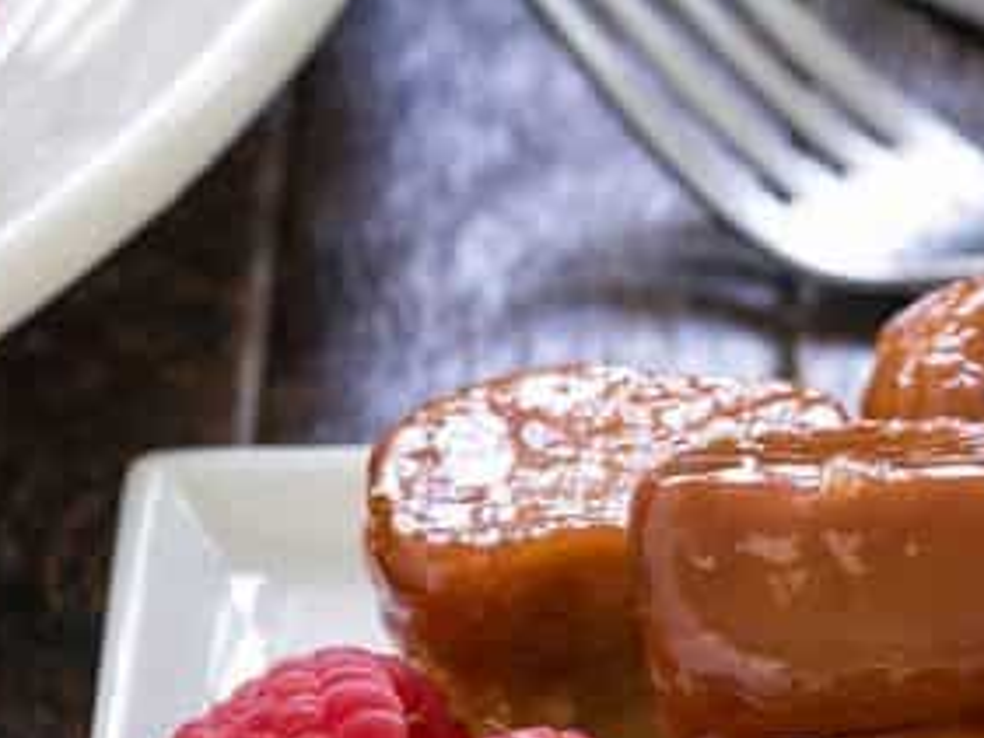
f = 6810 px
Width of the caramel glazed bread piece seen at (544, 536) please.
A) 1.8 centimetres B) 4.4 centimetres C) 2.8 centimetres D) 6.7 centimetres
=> C
